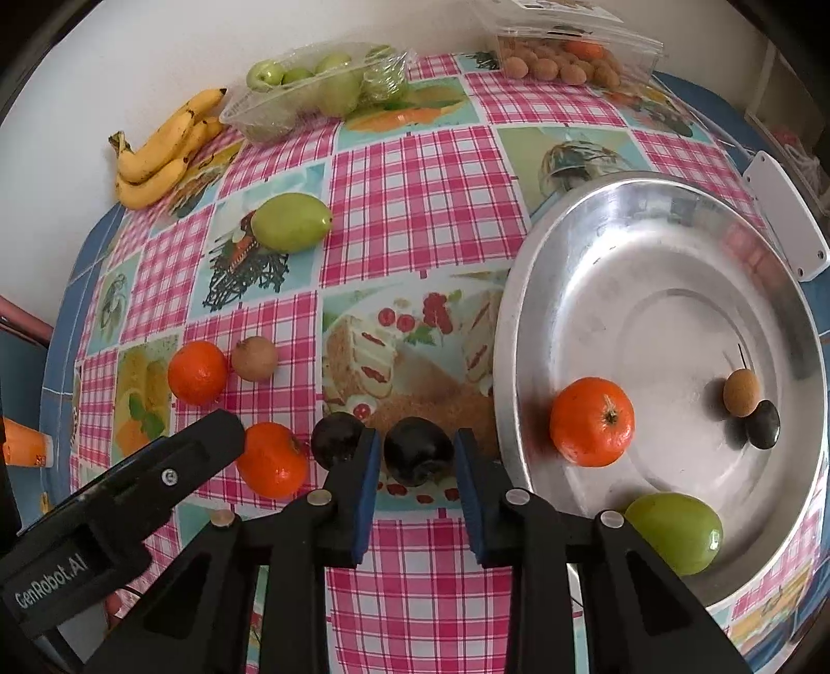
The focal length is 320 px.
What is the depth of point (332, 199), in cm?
19.9
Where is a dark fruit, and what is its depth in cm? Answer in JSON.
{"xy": [416, 445], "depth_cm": 12.3}
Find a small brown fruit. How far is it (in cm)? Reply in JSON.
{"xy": [254, 354], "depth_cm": 15.2}
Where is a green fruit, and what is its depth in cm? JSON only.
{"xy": [292, 221], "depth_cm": 16.2}
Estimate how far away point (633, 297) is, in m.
0.139
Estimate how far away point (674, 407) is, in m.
0.121
